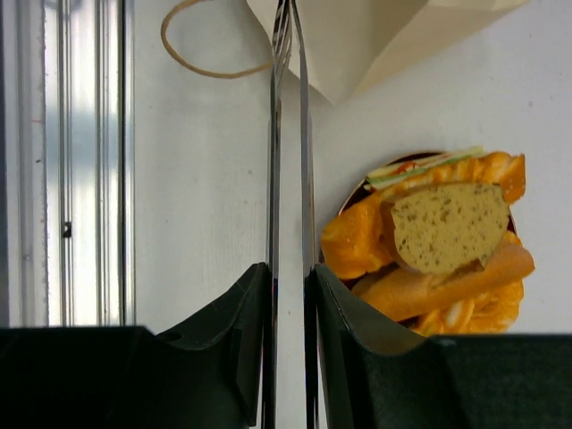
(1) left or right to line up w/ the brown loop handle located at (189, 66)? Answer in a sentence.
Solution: The lateral correction needed for the brown loop handle located at (189, 66) is to the left.
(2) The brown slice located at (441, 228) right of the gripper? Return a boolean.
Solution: True
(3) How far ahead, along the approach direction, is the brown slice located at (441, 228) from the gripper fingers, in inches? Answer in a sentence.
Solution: The fingertips would draw level with the brown slice located at (441, 228) after a forward move of 4.5 inches.
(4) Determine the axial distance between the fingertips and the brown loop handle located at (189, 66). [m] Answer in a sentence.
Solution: The brown loop handle located at (189, 66) lies ahead of the gripper tips, along the gripper axis, by 0.259 metres.
